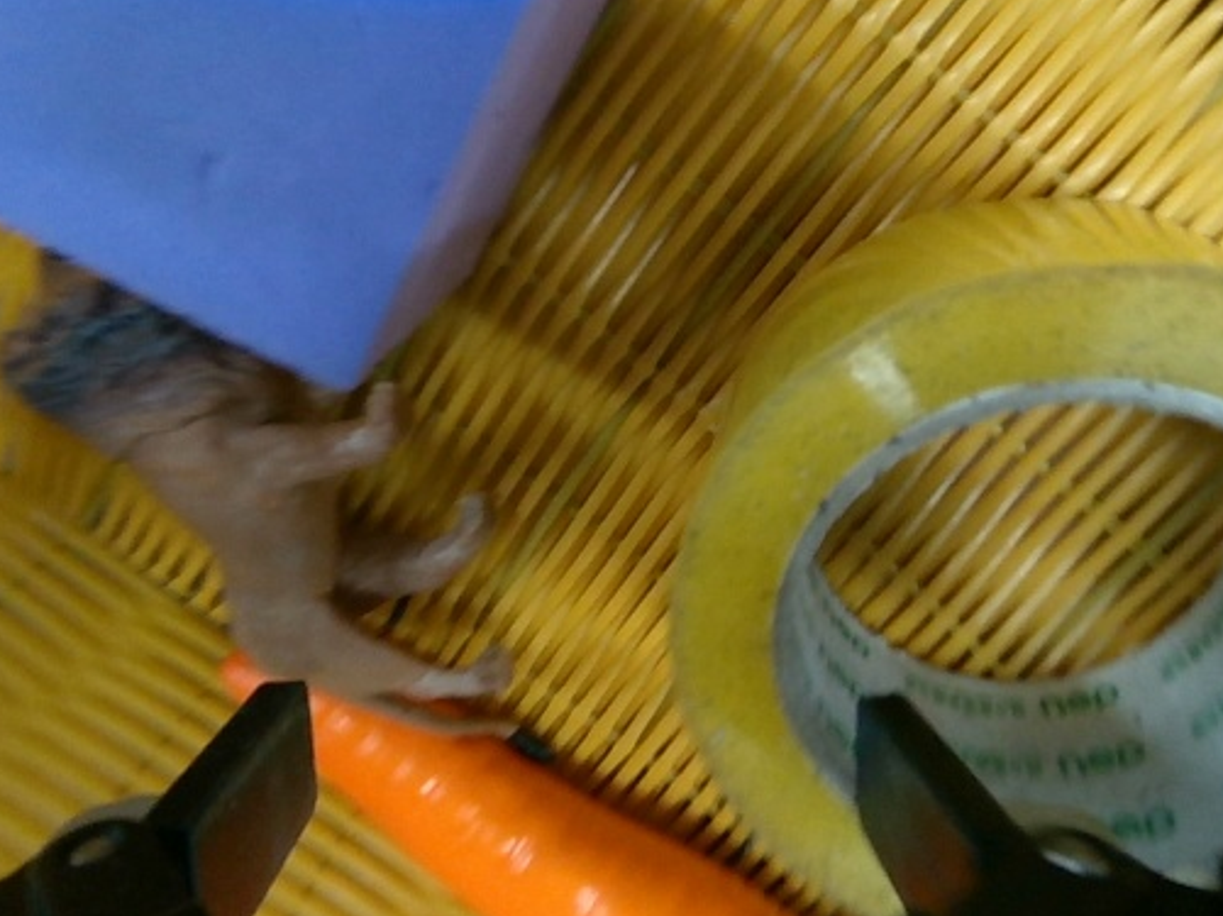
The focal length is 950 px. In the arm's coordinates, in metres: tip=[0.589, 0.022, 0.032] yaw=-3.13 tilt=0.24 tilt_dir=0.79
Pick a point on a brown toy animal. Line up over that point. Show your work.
Brown toy animal: at (281, 467)
Where the gripper would land: (618, 613)
Offset right in the picture ≈ -0.053 m
Offset up in the picture ≈ 0.040 m
Picture right, in the arm's axes = (cos(yaw), sin(yaw)) = (cos(-3.13), sin(-3.13)) = (-1.000, -0.012)
Picture up, in the arm's axes = (-sin(yaw), cos(yaw)) = (0.012, -1.000)
Move = offset right × picture right + offset up × picture up = -0.053 × (-1.000, -0.012) + 0.040 × (0.012, -1.000) = (0.053, -0.039) m
Target = tip + move = (0.589, 0.022) + (0.053, -0.039) = (0.642, -0.017) m
Distance to move = √(0.053² + (-0.039)²) = 0.066 m
Already lined up (within 0.02 m)? 0.066 ≥ 0.02, so no
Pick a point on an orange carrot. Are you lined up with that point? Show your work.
Orange carrot: at (501, 821)
Where the gripper would land: (618, 613)
Offset right in the picture ≈ -0.021 m
Offset up in the picture ≈ -0.037 m
Picture right, in the arm's axes = (cos(yaw), sin(yaw)) = (cos(-3.13), sin(-3.13)) = (-1.000, -0.012)
Picture up, in the arm's axes = (-sin(yaw), cos(yaw)) = (0.012, -1.000)
Move = offset right × picture right + offset up × picture up = -0.021 × (-1.000, -0.012) + (-0.037) × (0.012, -1.000) = (0.021, 0.037) m
Target = tip + move = (0.589, 0.022) + (0.021, 0.037) = (0.610, 0.059) m
Distance to move = √(0.021² + 0.037²) = 0.043 m
Lined up (within 0.02 m)? 0.043 ≥ 0.02, so no
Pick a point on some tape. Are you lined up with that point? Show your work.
Tape: at (1063, 565)
Where the gripper would land: (618, 613)
Offset right in the picture ≈ 0.082 m
Offset up in the picture ≈ 0.017 m
Picture right, in the arm's axes = (cos(yaw), sin(yaw)) = (cos(-3.13), sin(-3.13)) = (-1.000, -0.012)
Picture up, in the arm's axes = (-sin(yaw), cos(yaw)) = (0.012, -1.000)
Move = offset right × picture right + offset up × picture up = 0.082 × (-1.000, -0.012) + 0.017 × (0.012, -1.000) = (-0.082, -0.018) m
Target = tip + move = (0.589, 0.022) + (-0.082, -0.018) = (0.507, 0.004) m
Distance to move = √((-0.082)² + (-0.018)²) = 0.084 m
Lined up (within 0.02 m)? 0.084 ≥ 0.02, so no
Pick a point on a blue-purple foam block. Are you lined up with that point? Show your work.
Blue-purple foam block: at (235, 52)
Where the gripper would land: (618, 613)
Offset right in the picture ≈ -0.029 m
Offset up in the picture ≈ 0.106 m
Picture right, in the arm's axes = (cos(yaw), sin(yaw)) = (cos(-3.13), sin(-3.13)) = (-1.000, -0.012)
Picture up, in the arm's axes = (-sin(yaw), cos(yaw)) = (0.012, -1.000)
Move = offset right × picture right + offset up × picture up = -0.029 × (-1.000, -0.012) + 0.106 × (0.012, -1.000) = (0.030, -0.106) m
Target = tip + move = (0.589, 0.022) + (0.030, -0.106) = (0.619, -0.084) m
Distance to move = √(0.030² + (-0.106)²) = 0.110 m
Lined up (within 0.02 m)? 0.110 ≥ 0.02, so no
